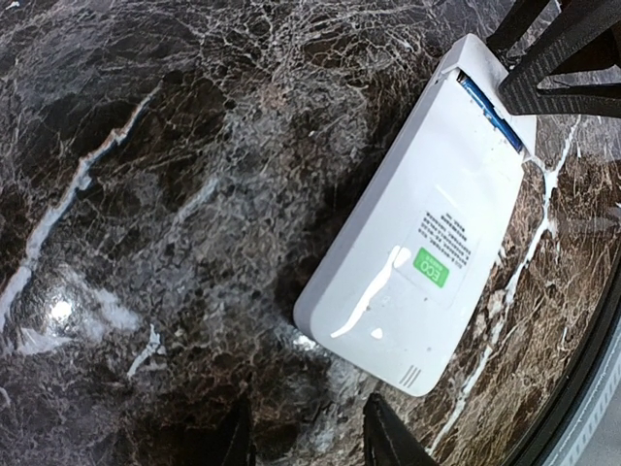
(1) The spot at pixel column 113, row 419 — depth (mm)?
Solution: 81 mm
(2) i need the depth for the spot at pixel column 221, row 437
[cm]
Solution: 6.9 cm
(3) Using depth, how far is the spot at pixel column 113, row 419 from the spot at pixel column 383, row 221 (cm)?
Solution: 10.4 cm
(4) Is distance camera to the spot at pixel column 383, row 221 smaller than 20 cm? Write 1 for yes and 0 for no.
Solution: 1
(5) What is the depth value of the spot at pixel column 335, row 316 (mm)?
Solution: 87 mm
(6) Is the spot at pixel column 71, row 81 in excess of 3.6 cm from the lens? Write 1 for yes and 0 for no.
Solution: 1
